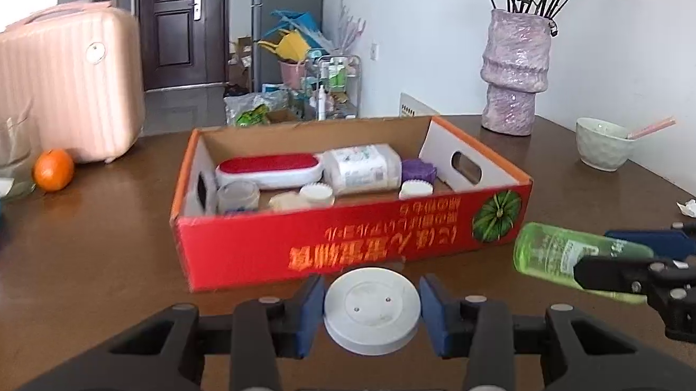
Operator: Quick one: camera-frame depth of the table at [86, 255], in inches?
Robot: Around 12.3in.
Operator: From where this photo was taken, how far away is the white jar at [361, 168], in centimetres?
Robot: Close to 44.6cm.
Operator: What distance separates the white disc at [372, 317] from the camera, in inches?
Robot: Close to 5.4in.
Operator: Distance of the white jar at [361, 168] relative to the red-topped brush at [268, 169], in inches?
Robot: They're about 4.3in apart.
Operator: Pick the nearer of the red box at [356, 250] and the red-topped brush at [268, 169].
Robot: The red box, by the look of it.
